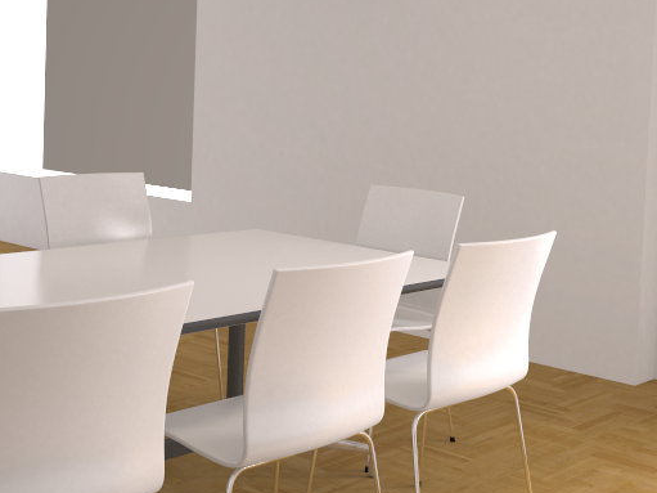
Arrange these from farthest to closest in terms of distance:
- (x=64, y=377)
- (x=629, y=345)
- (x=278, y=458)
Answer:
1. (x=629, y=345)
2. (x=278, y=458)
3. (x=64, y=377)

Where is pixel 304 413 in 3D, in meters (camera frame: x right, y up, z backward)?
(-0.05, -0.39, -2.78)

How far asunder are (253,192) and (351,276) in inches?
168

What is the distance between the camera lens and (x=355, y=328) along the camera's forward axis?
9.30ft

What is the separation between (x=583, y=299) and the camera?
536 centimetres

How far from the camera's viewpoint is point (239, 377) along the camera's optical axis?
12.8 feet

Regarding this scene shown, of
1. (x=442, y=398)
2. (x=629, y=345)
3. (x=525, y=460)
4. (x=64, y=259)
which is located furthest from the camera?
(x=629, y=345)

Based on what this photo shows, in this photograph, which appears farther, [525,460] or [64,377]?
[525,460]

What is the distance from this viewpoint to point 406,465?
4.11 metres

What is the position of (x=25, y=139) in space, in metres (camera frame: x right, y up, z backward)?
(-2.33, 0.84, -9.09)

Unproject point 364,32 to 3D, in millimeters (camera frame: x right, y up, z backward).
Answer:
(194, 1168, -6193)

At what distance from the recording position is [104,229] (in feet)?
15.3

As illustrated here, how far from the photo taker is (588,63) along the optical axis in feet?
17.1

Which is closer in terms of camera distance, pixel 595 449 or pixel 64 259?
pixel 64 259

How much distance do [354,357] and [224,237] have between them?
1675mm

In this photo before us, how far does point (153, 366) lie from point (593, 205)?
3287 mm

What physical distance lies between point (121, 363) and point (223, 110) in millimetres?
4848

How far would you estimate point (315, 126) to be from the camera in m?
6.51

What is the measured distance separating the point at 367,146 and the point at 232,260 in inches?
96.7

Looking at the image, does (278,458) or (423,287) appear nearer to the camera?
(278,458)

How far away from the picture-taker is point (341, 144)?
6384 millimetres

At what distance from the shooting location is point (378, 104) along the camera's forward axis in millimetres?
6166

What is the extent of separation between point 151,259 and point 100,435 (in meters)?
1.58
